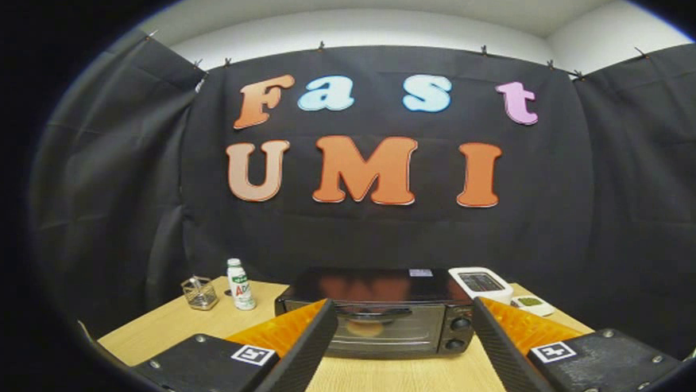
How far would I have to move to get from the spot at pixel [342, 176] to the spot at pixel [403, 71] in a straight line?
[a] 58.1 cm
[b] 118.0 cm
a

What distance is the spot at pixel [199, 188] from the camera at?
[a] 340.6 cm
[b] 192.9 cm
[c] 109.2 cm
c

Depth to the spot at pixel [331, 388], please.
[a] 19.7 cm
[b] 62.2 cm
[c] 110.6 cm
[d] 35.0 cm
d

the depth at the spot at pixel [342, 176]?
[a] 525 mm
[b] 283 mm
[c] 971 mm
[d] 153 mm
c

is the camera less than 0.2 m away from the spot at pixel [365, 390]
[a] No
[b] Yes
a

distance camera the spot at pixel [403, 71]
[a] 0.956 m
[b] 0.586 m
a

